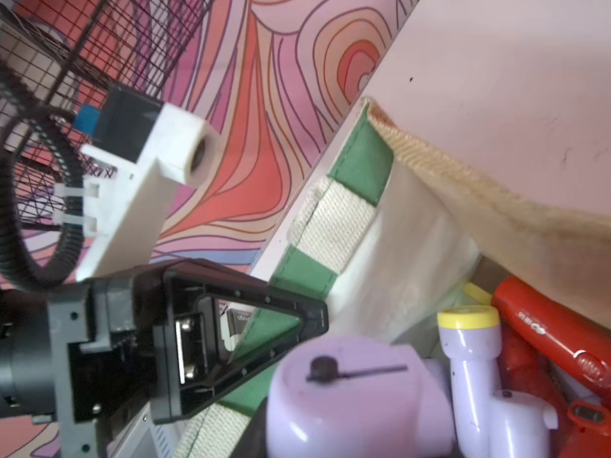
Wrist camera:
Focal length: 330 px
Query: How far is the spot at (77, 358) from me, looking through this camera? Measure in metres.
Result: About 0.144 m.
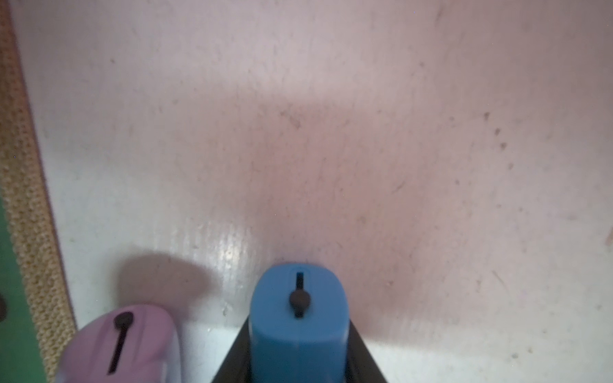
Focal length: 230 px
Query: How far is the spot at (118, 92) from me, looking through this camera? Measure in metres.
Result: About 0.074 m.
